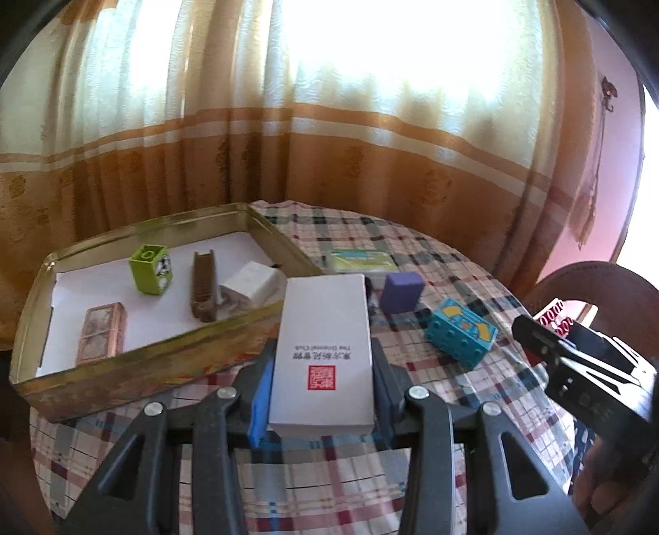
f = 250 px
- How far does the camera sit from the white box at 323,354? Answer in cm. No need to be exact.
= 10
- Find the depth of the green block at 150,275. Answer in cm. No need to be exact.
= 20
- Which sits closer to the camera, the plaid tablecloth at 330,486 or the spot at 503,397, in this frame?
= plaid tablecloth at 330,486
- Estimate depth: the gold tin at 136,362. Answer in cm. No need to be exact.
= 12
- What is the distance between the camera and the blue block at 459,336? Answer in cm. No need to be exact.
= 20
